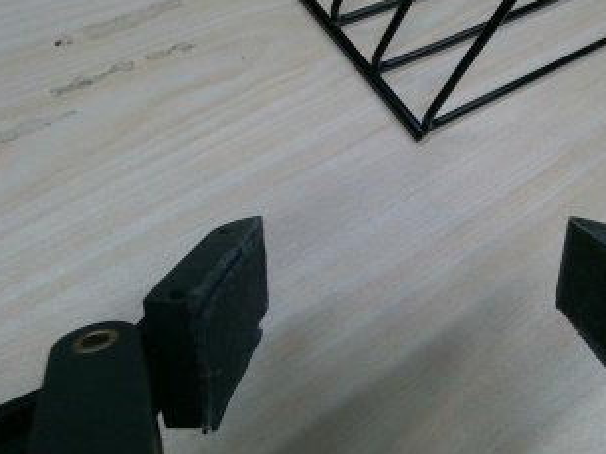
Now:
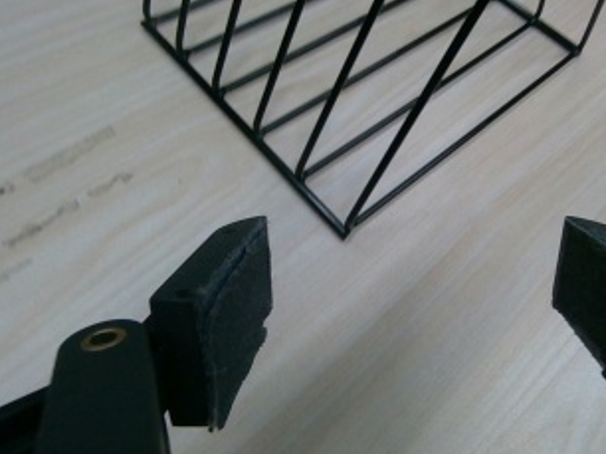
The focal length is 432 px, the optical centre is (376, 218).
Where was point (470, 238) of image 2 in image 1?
[568, 162]
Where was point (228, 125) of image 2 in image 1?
[304, 12]
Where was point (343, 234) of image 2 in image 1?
[419, 134]
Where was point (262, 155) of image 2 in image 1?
[336, 44]
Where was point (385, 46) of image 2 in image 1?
out of view
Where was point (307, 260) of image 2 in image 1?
[374, 156]
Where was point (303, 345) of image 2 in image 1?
[359, 244]
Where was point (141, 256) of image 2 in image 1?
[190, 124]
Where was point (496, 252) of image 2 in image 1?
[599, 182]
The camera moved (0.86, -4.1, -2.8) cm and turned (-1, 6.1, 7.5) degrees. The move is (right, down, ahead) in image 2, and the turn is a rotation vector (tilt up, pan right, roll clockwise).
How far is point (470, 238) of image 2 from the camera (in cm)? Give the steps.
In image 1: (568, 162)
Lens distortion: small
Without the rotation = (568, 162) rotated by (1, -6.1, -7.5) degrees = (507, 136)
Shift in y = 136 - 238 = -102 px
Pixels from centre = 136 - 218 = -82 px
Depth = (focal length × move down - pixels from centre × move ahead) / shift = (432 × (-4.1) - (-82) × (-2.8)) / (-102) = (-1771.2 - 229.6) / (-102) = -2000.8 / (-102) = 19.6 cm
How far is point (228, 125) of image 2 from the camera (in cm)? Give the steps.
In image 1: (304, 12)
Lens distortion: small
Without the rotation = (304, 12) rotated by (1, -6.1, -7.5) degrees = (227, 12)
Shift in y = 12 - 125 = -113 px
Pixels from centre = 12 - 218 = -206 px
Depth = (focal length × move down - pixels from centre × move ahead) / shift = (432 × (-4.1) - (-206) × (-2.8)) / (-113) = (-1771.2 - 576.8) / (-113) = -2348 / (-113) = 20.8 cm
